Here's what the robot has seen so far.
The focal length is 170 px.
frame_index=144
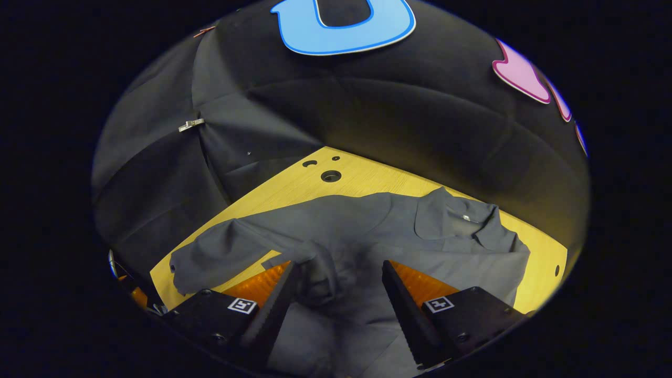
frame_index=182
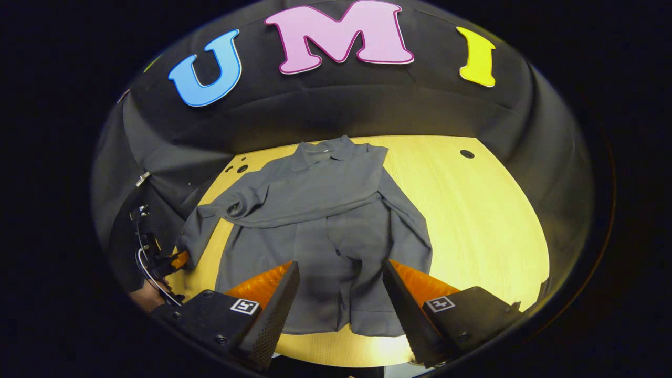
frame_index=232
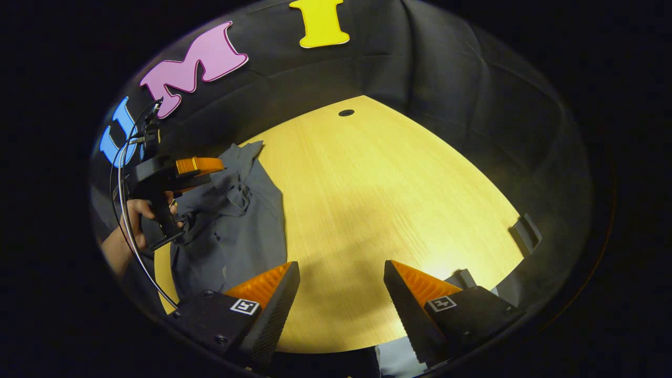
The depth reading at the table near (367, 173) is 31.6 centimetres.
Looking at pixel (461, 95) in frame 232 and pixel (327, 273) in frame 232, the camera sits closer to pixel (327, 273) in frame 232.
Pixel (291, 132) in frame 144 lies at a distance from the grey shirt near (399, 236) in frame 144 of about 49.7 centimetres.
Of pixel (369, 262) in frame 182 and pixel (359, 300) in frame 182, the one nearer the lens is pixel (359, 300) in frame 182.
